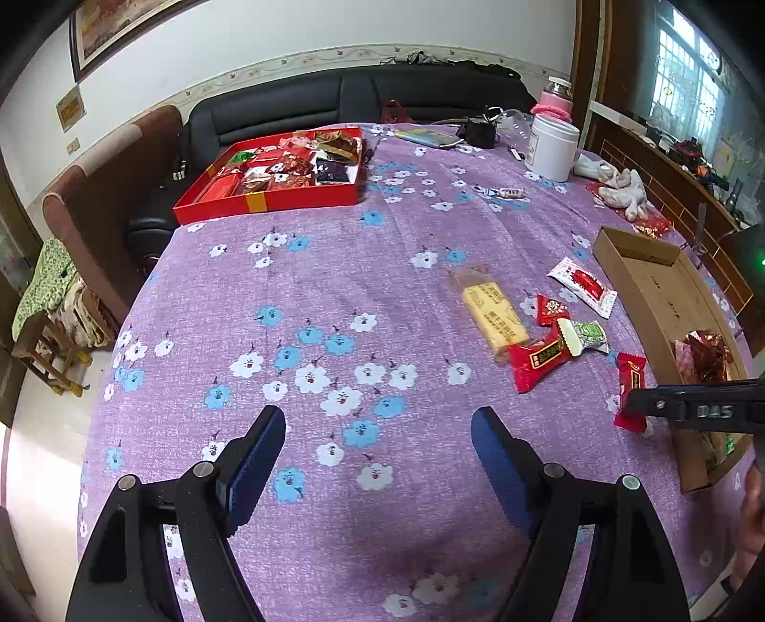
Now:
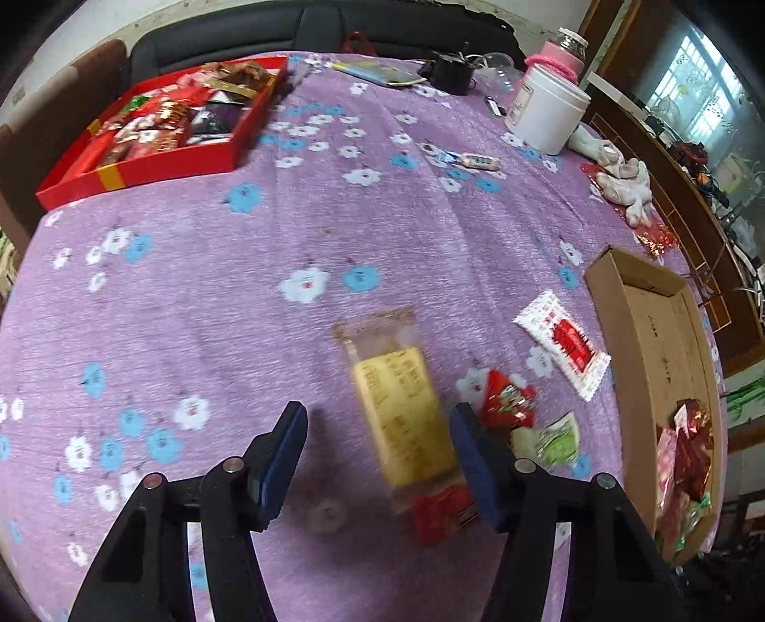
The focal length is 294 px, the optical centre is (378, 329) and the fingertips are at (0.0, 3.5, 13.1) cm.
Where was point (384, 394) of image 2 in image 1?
[482, 301]
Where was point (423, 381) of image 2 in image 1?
[501, 296]
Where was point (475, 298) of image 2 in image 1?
[522, 264]
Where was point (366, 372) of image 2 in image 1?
[469, 292]
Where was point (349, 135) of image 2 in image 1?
[425, 183]
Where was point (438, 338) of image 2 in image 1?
[504, 283]
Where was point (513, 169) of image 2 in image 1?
[534, 195]
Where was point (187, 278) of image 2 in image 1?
[345, 258]
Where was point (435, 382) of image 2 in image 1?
[508, 300]
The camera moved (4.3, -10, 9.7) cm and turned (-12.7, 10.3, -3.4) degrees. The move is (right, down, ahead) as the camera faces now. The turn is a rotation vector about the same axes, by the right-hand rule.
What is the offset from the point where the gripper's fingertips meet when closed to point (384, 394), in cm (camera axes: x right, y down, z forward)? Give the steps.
In image 1: (482, 301)
Lens distortion: small
With the camera's turn undone = (482, 301) rotated by (12.7, -10.3, 3.4) degrees = (432, 240)
Shift in y = 240 - 394 = -154 px
Pixels from centre = 240 - 329 = -89 px
Depth = (focal length × move down - pixels from centre × move ahead) / shift = (294 × (-10) - (-89) × 9.7) / (-154) = (-2940 - (-863.3)) / (-154) = -2076.7 / (-154) = 13.5 cm
Right of the camera = (x - centre x) × depth / focal length = (384 - 378) × 13.5 / 294 = 0.3 cm
Down from the camera = (y - centre y) × depth / focal length = (394 - 329) × 13.5 / 294 = 3.0 cm
Offset = (right, down, depth) - fingertips = (0.3, 3.0, 13.5) - (0.0, 3.5, 13.1) = (0.3, -0.5, 0.4) cm
Would the fingertips close on that exact spot? maybe
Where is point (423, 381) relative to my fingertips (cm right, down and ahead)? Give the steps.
In image 1: (501, 296)
Lens distortion: small
With the camera's turn undone = (501, 296) rotated by (12.7, -10.3, 3.4) degrees = (450, 237)
Shift in y = 237 - 381 = -144 px
Pixels from centre = 237 - 329 = -92 px
Depth = (focal length × move down - pixels from centre × move ahead) / shift = (294 × (-10) - (-92) × 9.7) / (-144) = (-2940 - (-892.4)) / (-144) = -2047.6 / (-144) = 14.2 cm
Right of the camera = (x - centre x) × depth / focal length = (423 - 378) × 14.2 / 294 = 2.2 cm
Down from the camera = (y - centre y) × depth / focal length = (381 - 329) × 14.2 / 294 = 2.5 cm
Offset = (right, down, depth) - fingertips = (2.2, 2.5, 14.2) - (0.0, 3.5, 13.1) = (2.2, -1.0, 1.1) cm
Would the fingertips close on that exact spot? maybe
